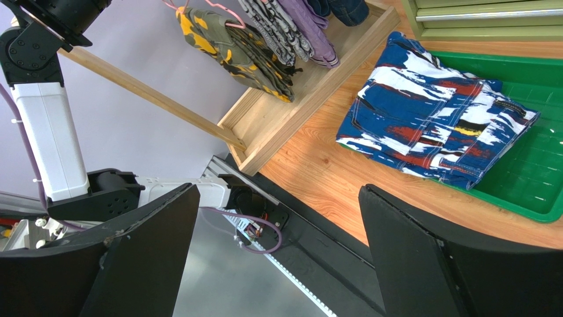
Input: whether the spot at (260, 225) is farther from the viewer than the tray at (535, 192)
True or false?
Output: true
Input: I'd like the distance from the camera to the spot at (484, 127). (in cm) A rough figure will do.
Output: 46
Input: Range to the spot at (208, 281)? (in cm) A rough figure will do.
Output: 80
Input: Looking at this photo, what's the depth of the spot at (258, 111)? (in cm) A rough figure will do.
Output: 92
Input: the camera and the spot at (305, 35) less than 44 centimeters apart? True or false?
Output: false
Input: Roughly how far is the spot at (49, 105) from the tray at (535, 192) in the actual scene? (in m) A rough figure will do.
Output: 0.73
